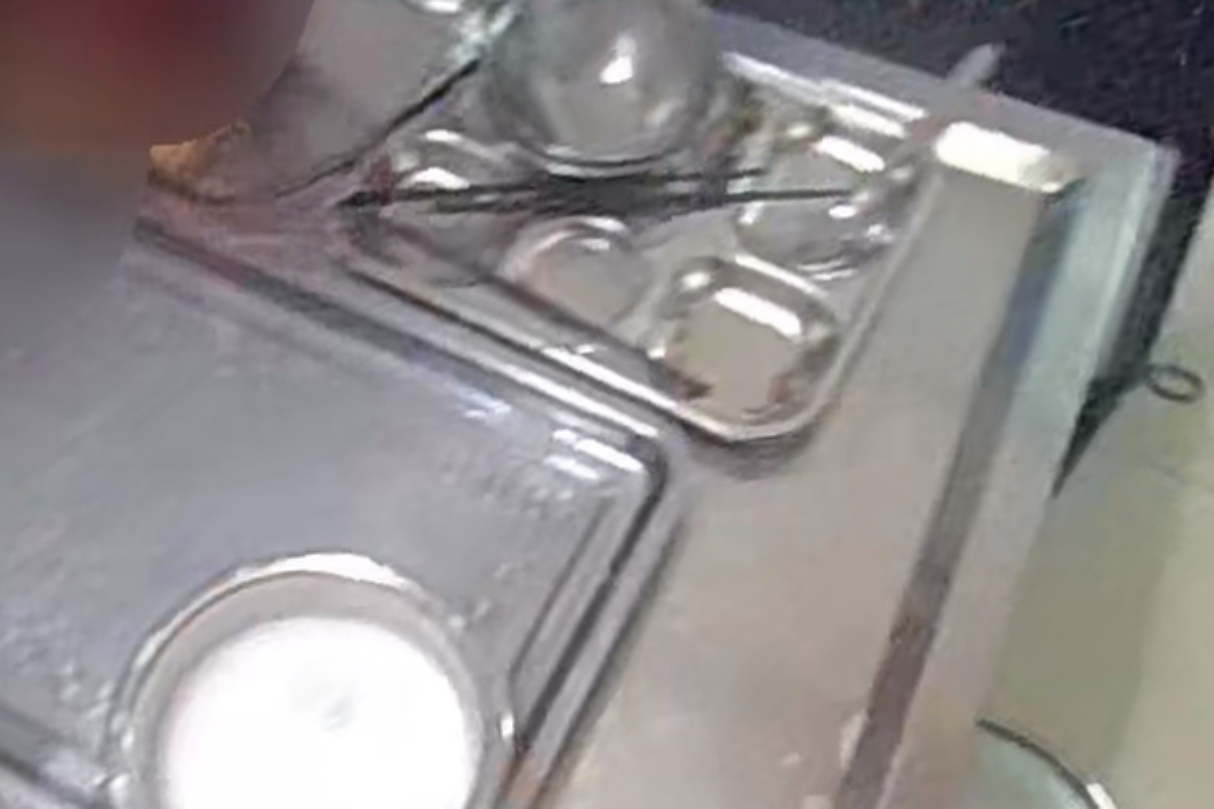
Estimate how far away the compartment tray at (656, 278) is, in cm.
84.3
